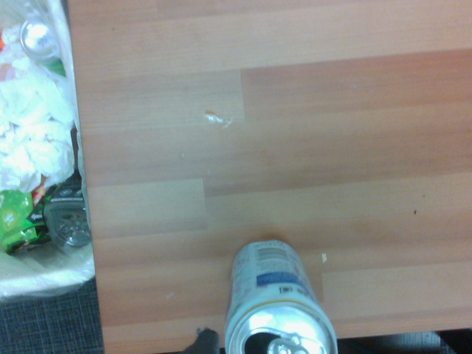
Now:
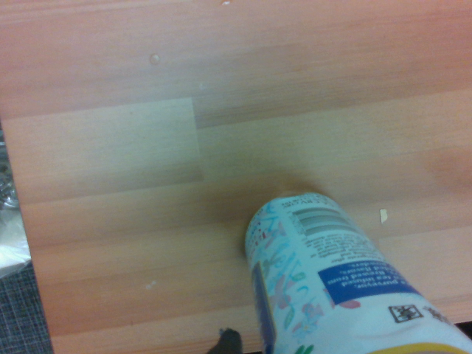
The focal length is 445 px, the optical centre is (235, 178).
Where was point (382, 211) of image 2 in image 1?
[323, 254]
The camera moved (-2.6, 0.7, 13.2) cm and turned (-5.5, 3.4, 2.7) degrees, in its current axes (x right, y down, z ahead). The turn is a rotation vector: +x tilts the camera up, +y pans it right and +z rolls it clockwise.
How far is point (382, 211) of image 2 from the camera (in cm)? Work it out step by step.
Match in image 1: (323, 254)
Lens distortion: small
With the camera's turn undone = (323, 254) rotated by (5.5, -3.4, -2.7) degrees = (297, 207)
Parallax in x = 297 - 382 = -85 px
Pixels from centre = 297 - 235 = 62 px
Depth = (focal length · move right - pixels from centre · move ahead) / parallax = (445 · (-2.6) - 62 · 13.2) / (-85) = (-1157 - 818.4) / (-85) = -1975.4 / (-85) = 23.2 cm
